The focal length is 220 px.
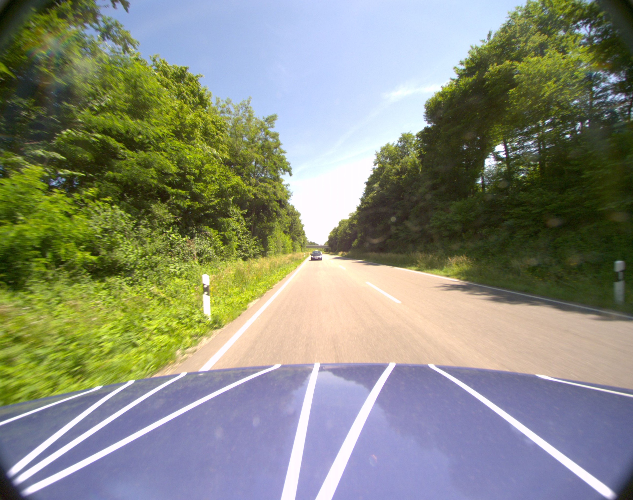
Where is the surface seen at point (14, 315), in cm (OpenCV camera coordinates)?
(-527, 109, 387)

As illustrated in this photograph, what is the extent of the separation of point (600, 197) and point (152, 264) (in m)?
20.0

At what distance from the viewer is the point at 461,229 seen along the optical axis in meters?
19.1

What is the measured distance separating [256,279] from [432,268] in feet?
36.9

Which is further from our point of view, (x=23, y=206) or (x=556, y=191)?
(x=556, y=191)

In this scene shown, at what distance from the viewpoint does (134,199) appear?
10091 mm

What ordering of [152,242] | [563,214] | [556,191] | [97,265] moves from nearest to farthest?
[97,265] < [152,242] < [563,214] < [556,191]

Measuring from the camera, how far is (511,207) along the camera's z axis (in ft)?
44.8

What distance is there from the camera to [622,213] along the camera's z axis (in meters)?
9.19

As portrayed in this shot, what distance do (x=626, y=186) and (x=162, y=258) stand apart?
61.0ft

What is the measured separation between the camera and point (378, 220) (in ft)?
122

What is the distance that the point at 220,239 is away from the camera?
47.6 ft

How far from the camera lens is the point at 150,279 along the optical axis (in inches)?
301

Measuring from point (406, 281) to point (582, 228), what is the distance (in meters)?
8.58

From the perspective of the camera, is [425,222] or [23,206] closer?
[23,206]

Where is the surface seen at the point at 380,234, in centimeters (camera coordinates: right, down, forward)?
(1028, -299, 3657)

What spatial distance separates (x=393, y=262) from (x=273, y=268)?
12.5 meters

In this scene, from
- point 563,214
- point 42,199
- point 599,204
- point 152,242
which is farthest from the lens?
point 563,214

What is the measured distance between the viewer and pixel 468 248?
633 inches

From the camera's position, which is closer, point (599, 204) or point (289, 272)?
point (599, 204)

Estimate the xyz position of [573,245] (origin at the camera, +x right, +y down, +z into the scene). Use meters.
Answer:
(11.18, -0.32, 9.71)

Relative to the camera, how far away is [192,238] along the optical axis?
12124 millimetres

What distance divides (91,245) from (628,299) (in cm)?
1410
